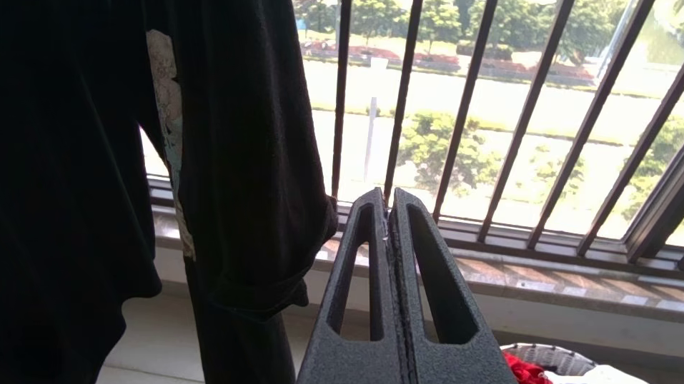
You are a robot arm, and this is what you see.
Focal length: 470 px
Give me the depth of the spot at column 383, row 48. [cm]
Around 93.1 cm

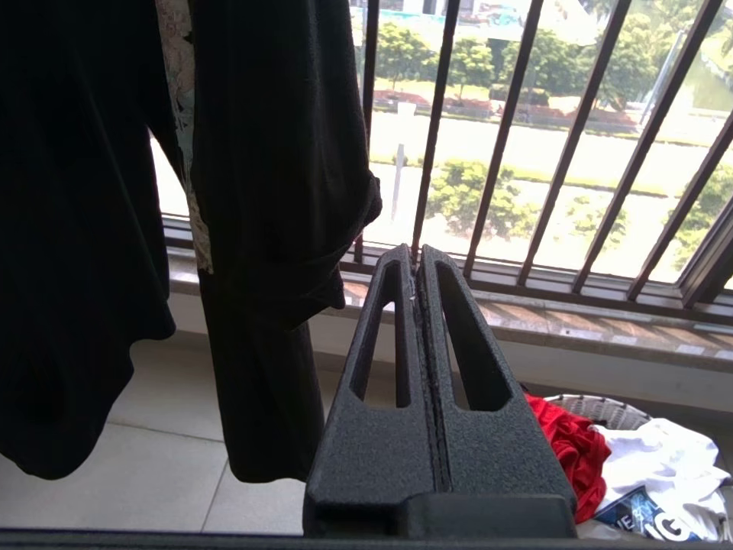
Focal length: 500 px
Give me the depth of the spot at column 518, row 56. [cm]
Around 83.0 cm

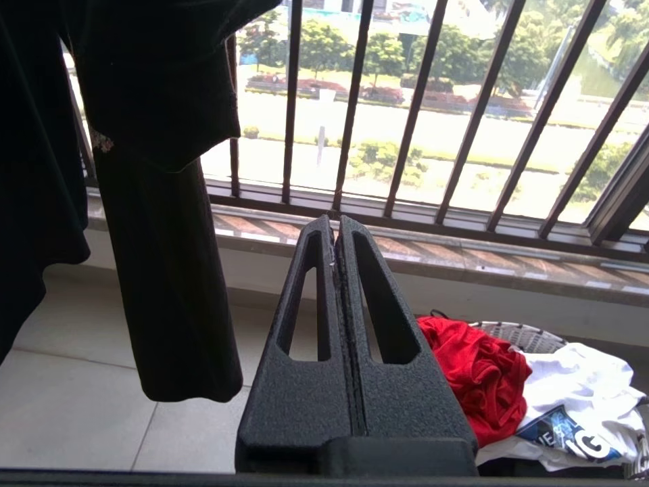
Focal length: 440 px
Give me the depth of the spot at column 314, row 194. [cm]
Around 112.1 cm

